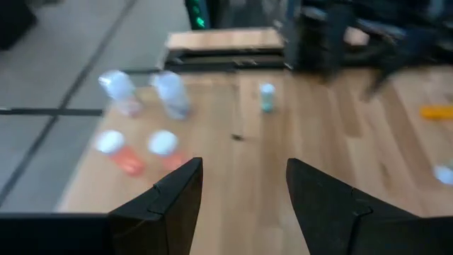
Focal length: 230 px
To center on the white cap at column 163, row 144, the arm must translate left.
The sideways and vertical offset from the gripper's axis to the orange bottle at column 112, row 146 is 13.0 centimetres left and 4.1 centimetres down.
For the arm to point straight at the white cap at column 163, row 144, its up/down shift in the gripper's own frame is 3.7 centimetres down.
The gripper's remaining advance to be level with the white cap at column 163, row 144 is 11.6 centimetres.
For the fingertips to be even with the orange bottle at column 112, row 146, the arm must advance 11.8 centimetres.
